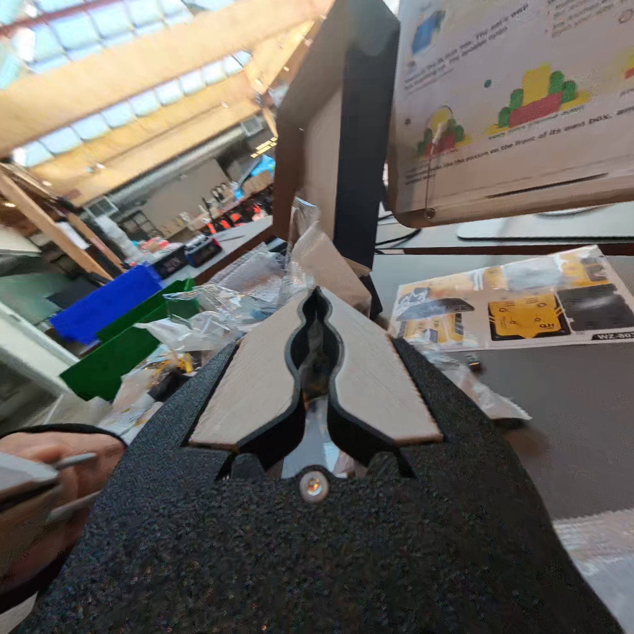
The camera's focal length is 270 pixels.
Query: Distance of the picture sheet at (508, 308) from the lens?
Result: 24.8 centimetres.
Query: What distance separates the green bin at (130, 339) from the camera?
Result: 52.5 centimetres.
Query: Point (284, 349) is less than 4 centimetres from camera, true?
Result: No.
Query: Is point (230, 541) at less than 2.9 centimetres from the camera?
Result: No.
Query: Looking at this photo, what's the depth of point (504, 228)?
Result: 34.3 centimetres.
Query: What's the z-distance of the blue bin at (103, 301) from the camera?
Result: 76.8 centimetres.
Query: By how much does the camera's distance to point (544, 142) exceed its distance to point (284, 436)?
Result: 15.9 centimetres.
